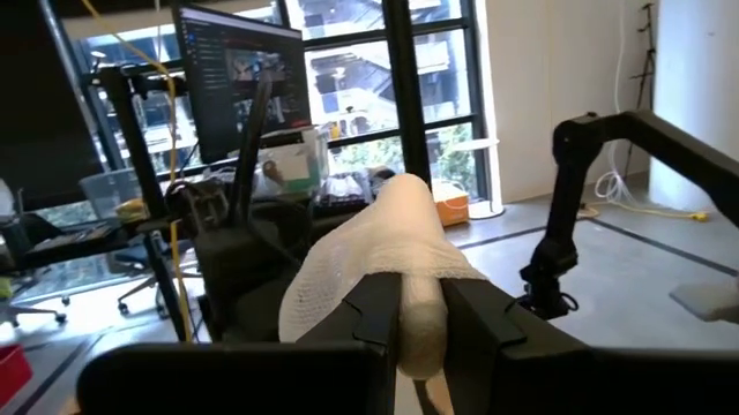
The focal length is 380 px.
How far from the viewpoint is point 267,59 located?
3.707 feet

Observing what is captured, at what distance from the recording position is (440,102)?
3384 mm

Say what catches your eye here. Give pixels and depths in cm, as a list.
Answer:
- bandage [418, 302]: 8.2 cm

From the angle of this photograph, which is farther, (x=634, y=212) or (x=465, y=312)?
(x=634, y=212)

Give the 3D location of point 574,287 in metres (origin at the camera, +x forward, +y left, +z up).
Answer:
(2.095, -1.137, -0.432)

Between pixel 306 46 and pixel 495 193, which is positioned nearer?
pixel 306 46

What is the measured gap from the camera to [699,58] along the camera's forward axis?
248.1 cm

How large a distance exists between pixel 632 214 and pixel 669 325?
149.9cm

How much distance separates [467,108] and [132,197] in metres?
2.856

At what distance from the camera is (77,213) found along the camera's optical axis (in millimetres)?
2818

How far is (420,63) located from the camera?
10.748 ft

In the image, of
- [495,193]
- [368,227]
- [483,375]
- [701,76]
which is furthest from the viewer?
[495,193]

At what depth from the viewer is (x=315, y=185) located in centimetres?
100.6

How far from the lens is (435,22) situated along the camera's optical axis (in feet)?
10.328

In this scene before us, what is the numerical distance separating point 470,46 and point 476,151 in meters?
0.914

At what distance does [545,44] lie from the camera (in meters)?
3.024

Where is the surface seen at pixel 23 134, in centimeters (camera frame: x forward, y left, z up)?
(268.3, 253.6, 56.0)

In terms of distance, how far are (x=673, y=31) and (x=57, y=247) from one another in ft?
12.912
